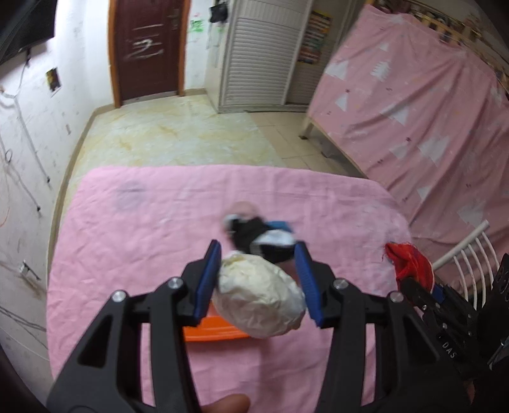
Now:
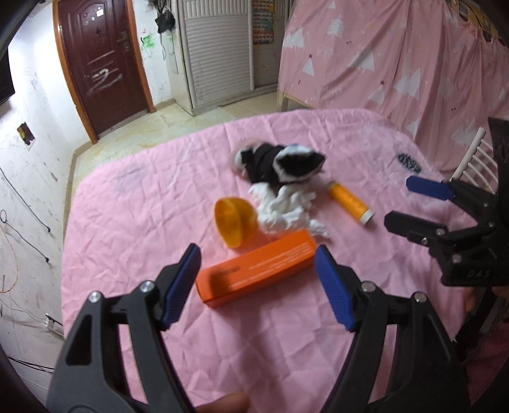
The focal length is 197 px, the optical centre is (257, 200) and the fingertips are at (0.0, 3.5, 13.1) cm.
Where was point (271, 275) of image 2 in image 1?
[216, 339]
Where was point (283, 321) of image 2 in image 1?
[222, 369]
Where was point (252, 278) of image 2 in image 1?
[203, 337]
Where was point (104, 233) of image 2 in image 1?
[96, 244]
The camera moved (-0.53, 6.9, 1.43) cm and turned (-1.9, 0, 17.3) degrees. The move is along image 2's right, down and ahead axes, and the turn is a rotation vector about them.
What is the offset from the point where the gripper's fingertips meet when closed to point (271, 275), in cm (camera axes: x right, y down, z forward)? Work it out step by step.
In image 1: (216, 339)
Lens distortion: too large to triangulate
Depth by eye ≈ 12.5 cm
Right of the camera ≈ 0.9 cm
Down from the camera ≈ 5.0 cm
Offset = (right, down, depth) - fingertips = (0.9, 5.0, 12.5) - (0.0, 3.5, 13.1) = (0.9, 1.5, -0.6) cm
Would closing now pinch that exact spot? maybe
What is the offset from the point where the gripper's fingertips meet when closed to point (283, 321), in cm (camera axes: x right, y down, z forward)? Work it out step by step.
In image 1: (222, 369)
Lens distortion: too large to triangulate
Depth by eye ≈ 12.4 cm
Right of the camera ≈ 1.9 cm
Down from the camera ≈ 8.9 cm
Offset = (right, down, depth) - fingertips = (1.9, 8.9, 12.4) - (0.0, 3.5, 13.1) = (1.9, 5.4, -0.7) cm
Would closing now pinch that exact spot? no
